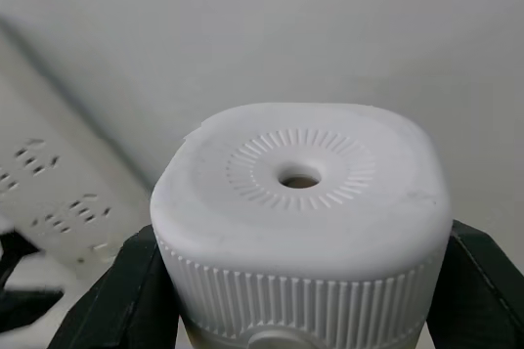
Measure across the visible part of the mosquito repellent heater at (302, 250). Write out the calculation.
Real size ~ 4.8 cm
Edges: (160, 250), (444, 250)
Size in pixels = 444 - 160 = 284 px
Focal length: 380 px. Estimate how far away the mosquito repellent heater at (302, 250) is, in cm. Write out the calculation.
Distance = focal length * real size / size in pixels = 380 * 4.8 / 284 = 6.4 cm
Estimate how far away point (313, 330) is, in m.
0.064
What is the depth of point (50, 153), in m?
0.221
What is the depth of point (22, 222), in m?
0.244
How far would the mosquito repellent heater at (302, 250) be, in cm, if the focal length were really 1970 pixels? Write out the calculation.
Distance = focal length * real size / size in pixels = 1970 * 4.8 / 284 = 33.3 cm
